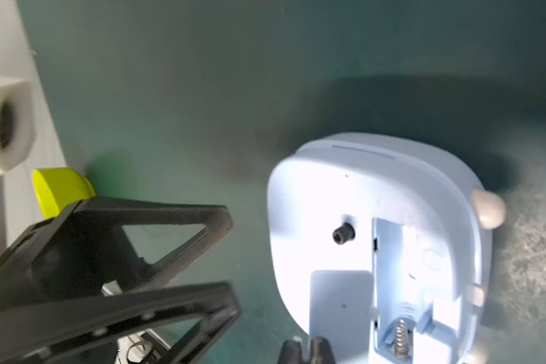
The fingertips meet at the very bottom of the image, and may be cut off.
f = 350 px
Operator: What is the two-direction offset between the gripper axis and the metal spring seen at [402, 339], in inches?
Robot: 1.6 inches to the right; 1.2 inches down
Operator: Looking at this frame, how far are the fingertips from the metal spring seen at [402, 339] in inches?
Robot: 2.3 inches
